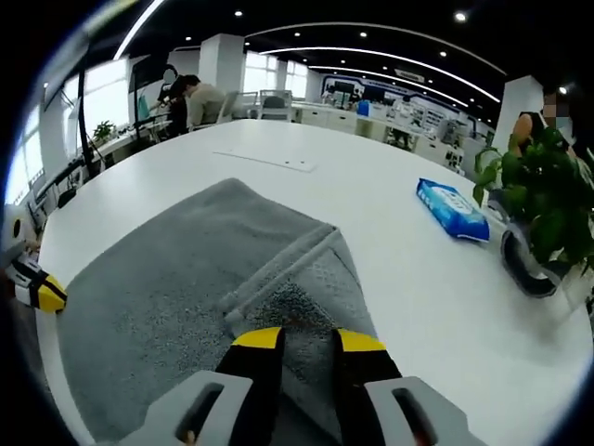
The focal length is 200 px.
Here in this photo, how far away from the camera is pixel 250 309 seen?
0.124 metres

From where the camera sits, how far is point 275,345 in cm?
8.5

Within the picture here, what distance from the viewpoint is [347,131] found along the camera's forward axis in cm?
213.7

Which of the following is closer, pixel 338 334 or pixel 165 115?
pixel 338 334

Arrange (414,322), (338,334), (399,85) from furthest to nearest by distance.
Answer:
(399,85) > (414,322) > (338,334)

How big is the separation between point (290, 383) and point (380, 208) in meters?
0.267

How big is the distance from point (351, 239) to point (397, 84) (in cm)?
646.9

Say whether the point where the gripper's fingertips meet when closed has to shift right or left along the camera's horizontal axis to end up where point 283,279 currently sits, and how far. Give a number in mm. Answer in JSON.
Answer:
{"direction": "left", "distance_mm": 26}

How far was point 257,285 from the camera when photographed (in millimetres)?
136

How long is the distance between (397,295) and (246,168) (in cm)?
34.4

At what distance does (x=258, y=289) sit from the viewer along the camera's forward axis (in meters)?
0.132

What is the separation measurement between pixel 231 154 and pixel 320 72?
6.781 m

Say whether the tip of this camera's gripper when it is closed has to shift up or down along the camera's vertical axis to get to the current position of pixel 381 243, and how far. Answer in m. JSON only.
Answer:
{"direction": "up", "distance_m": 0.047}

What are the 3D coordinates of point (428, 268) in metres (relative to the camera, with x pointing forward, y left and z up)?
(0.196, -0.145, -0.038)

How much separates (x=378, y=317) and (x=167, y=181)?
41.4 centimetres

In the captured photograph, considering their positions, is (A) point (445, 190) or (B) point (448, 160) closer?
(A) point (445, 190)

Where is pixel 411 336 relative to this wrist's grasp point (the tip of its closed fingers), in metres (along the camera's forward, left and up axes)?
(0.005, -0.079, -0.029)

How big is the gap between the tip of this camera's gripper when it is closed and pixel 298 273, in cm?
3.5

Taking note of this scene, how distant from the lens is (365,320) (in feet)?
0.410

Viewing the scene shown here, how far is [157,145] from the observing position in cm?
58.1

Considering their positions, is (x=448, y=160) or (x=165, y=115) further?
(x=448, y=160)

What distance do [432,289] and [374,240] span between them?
9.2 cm

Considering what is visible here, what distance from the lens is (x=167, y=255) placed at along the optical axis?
165mm

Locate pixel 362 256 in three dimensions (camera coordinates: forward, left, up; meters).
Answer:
(0.203, -0.061, -0.021)

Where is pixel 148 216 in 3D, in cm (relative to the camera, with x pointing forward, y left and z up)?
(22.2, 23.4, 3.1)

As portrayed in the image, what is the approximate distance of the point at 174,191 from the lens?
27.9cm

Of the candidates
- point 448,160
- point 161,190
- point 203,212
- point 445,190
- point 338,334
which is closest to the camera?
point 338,334
